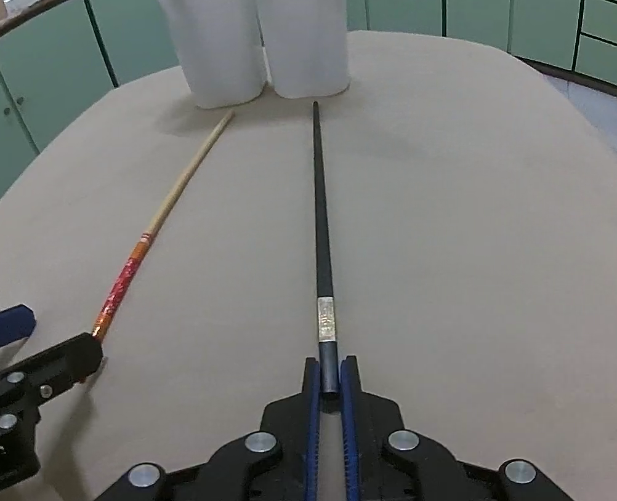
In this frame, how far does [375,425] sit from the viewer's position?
0.269 ft

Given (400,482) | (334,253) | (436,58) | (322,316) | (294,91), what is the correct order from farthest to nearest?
1. (436,58)
2. (294,91)
3. (334,253)
4. (322,316)
5. (400,482)

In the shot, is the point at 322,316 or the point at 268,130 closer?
the point at 322,316

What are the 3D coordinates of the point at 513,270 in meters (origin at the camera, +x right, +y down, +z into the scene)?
(0.089, 0.008, 0.147)

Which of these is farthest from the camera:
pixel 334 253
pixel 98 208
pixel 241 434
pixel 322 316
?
pixel 98 208

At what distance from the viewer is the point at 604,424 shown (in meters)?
0.093

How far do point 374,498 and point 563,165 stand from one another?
22.4cm

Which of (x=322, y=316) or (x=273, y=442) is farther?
(x=322, y=316)

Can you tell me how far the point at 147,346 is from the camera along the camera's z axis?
0.493ft

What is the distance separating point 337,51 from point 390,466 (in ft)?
0.936

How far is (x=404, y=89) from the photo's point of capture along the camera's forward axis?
286mm

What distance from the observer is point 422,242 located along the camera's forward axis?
0.167 meters

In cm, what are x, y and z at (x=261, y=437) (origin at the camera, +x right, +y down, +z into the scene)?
(-1.1, 4.1, 7.6)

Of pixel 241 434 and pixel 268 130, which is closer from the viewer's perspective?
pixel 241 434

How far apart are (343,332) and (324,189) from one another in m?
0.082

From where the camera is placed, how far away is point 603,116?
3.962 feet

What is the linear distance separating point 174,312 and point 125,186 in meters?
0.136

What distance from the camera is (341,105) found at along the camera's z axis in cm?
27.8

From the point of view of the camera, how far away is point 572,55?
1.382m

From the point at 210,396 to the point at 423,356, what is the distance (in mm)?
80

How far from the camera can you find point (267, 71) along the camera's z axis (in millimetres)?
332

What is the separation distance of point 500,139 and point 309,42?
158 mm

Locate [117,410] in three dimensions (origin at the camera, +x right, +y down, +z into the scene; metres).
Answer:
(-0.079, 0.063, 0.130)
